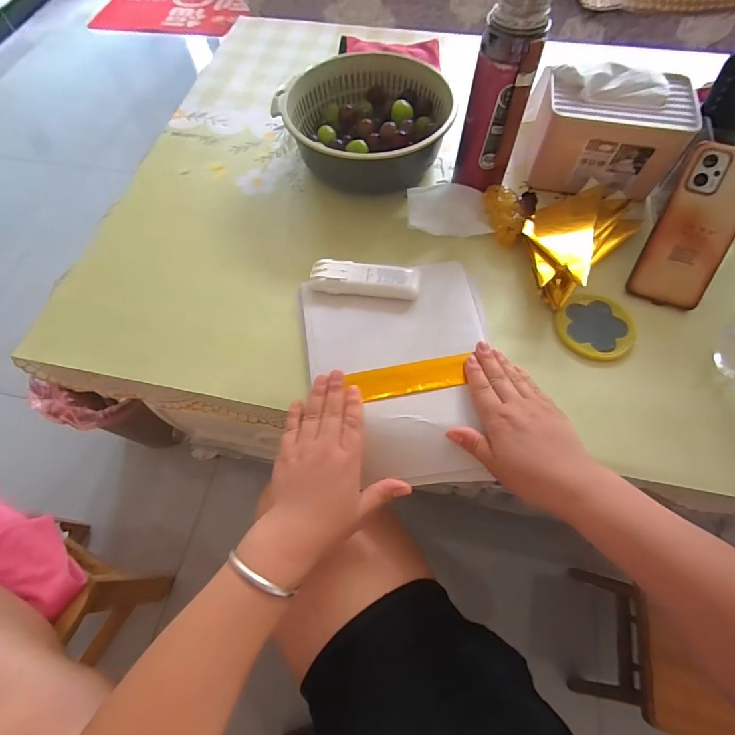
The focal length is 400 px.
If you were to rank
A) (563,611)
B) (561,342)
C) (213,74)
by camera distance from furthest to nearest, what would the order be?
(563,611)
(213,74)
(561,342)

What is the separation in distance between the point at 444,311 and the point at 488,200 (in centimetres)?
17.3

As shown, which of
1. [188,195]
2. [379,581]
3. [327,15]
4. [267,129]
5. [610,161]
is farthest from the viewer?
[327,15]

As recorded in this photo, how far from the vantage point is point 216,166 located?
592 millimetres

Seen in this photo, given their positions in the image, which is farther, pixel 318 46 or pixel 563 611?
pixel 563 611

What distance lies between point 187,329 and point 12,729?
16.86 inches

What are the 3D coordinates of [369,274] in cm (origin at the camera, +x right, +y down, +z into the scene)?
(0.2, -10.7, 46.1)

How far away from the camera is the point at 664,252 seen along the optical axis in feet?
1.466

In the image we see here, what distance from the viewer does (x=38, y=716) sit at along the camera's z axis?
0.406 metres

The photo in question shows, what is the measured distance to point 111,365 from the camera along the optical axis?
1.418 ft

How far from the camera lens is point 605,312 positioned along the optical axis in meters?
0.453

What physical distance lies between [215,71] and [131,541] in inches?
36.89

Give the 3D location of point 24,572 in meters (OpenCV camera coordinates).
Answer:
(-0.459, 0.274, 0.534)

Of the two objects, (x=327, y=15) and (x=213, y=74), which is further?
(x=327, y=15)

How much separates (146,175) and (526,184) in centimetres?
54.1

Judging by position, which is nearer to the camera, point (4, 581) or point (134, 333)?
point (134, 333)

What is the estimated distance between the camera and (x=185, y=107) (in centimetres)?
65.5

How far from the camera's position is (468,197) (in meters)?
0.517

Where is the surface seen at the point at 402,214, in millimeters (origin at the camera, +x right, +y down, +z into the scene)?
(45, -198, 517)

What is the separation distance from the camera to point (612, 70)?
19.31 inches

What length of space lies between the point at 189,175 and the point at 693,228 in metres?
0.643

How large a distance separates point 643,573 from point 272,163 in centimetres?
64.6

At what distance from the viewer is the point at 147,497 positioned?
2.914ft
